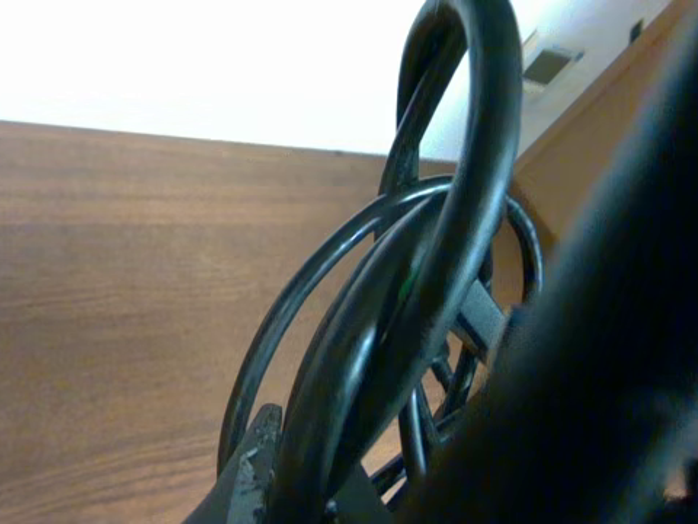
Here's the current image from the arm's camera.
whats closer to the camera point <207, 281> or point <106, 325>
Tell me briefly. Of point <207, 281> and point <106, 325>, the one in front from the camera's view is point <106, 325>.
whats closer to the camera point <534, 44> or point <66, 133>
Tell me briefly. Of point <534, 44> and point <66, 133>, the one in front from the camera's view is point <66, 133>.
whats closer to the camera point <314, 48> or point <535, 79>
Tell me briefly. Of point <314, 48> and point <535, 79>, the one in front from the camera's view is point <314, 48>.
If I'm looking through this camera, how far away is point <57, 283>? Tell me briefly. Point <57, 283> appears at a camera distance of 16.3 inches.
